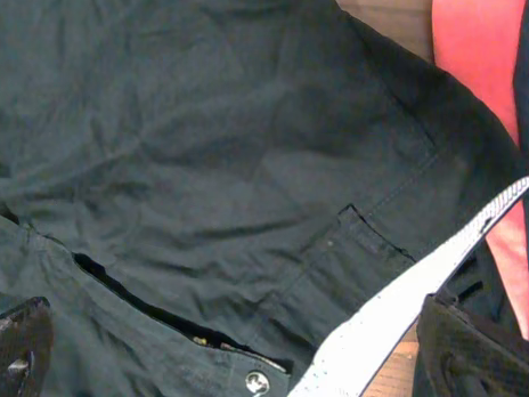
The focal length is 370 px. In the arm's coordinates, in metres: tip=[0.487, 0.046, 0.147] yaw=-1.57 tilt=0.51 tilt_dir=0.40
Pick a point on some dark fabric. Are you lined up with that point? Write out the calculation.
Dark fabric: pixel (196, 136)
Spot straight below the gripper: (283, 252)
Offset right in the image ≈ -0.060 m
Offset up in the image ≈ 0.079 m
Image right, in the arm's axes = (cos(yaw), sin(yaw)) = (cos(-1.57), sin(-1.57)) = (0.001, -1.000)
Image up, in the arm's axes = (-sin(yaw), cos(yaw)) = (1.000, 0.001)
Move = offset right * image right + offset up * image up = -0.060 * (0.001, -1.000) + 0.079 * (1.000, 0.001) = (0.079, 0.060) m
Target = tip + move = (0.487, 0.046) + (0.079, 0.060) = (0.566, 0.106) m
Distance to move = sqrt(0.079^2 + 0.060^2) = 0.099 m
Lined up (within 0.02 m)? 0.099 >= 0.02, so no
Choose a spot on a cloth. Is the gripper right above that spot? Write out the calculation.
Cloth: pixel (478, 10)
Spot straight below the gripper: (283, 252)
Offset right in the image ≈ 0.111 m
Offset up in the image ≈ 0.141 m
Image right, in the arm's axes = (cos(yaw), sin(yaw)) = (cos(-1.57), sin(-1.57)) = (0.001, -1.000)
Image up, in the arm's axes = (-sin(yaw), cos(yaw)) = (1.000, 0.001)
Move = offset right * image right + offset up * image up = 0.111 * (0.001, -1.000) + 0.141 * (1.000, 0.001) = (0.141, -0.111) m
Target = tip + move = (0.487, 0.046) + (0.141, -0.111) = (0.628, -0.065) m
Distance to move = sqrt(0.141^2 + (-0.111)^2) = 0.179 m
Lined up (within 0.02 m)? 0.179 >= 0.02, so no
